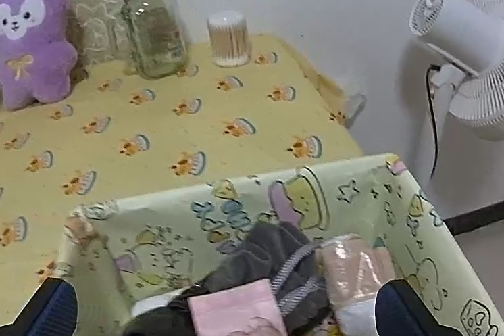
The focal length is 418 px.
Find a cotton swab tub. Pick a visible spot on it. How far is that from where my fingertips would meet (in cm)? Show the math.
Where the fingertips would meet: pixel (228, 287), depth ≈ 12.9 cm
Cotton swab tub: pixel (228, 40), depth ≈ 57.3 cm
Forward = object depth − fingertip depth = 57.3 − 12.9 = 44.4 cm
Right of the fingertips ≈ 0.4 cm
Down from the fingertips ≈ -22.3 cm
Straight-line distance = √(forward² + right² + down²) = √(44.4² + 0.4² + (-22.3)²) = 49.7 cm
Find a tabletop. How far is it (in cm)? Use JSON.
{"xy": [108, 168], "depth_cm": 42.9}
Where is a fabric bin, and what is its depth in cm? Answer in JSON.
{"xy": [459, 269], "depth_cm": 16.5}
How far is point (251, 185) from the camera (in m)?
0.23
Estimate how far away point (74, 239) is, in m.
0.21
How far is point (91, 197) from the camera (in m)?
0.40
